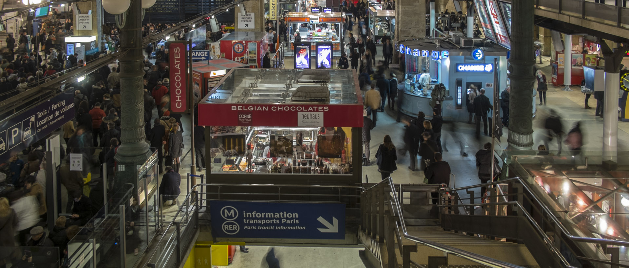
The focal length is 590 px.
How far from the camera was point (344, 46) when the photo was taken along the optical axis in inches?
1289

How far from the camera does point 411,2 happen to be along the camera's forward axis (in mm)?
27641

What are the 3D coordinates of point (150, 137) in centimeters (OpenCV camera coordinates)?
(-391, 8, 1408)

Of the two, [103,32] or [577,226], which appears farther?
[103,32]

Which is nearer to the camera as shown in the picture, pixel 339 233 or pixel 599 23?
pixel 339 233

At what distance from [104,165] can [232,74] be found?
4673mm

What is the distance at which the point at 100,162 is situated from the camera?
12.7 metres

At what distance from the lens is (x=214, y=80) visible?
1909 cm

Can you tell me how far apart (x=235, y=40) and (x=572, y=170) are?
1844cm

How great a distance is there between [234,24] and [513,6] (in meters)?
23.7

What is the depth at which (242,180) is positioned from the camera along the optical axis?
1050cm

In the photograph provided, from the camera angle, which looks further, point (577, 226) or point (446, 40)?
point (446, 40)

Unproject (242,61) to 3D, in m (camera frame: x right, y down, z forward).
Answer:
(-2.95, -2.97, 24.28)

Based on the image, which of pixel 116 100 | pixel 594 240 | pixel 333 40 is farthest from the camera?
pixel 333 40

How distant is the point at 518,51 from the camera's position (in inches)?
394

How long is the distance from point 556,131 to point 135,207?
9812 millimetres

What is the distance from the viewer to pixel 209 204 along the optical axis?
10672 mm

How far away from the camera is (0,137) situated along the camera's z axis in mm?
7387

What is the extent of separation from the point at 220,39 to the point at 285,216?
16591mm

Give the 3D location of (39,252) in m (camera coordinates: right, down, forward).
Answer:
(-2.80, 1.21, 6.03)

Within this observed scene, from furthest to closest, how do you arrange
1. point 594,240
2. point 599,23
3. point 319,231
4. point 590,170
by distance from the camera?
point 599,23 → point 319,231 → point 590,170 → point 594,240

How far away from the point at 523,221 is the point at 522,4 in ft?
14.6

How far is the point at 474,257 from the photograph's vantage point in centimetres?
514
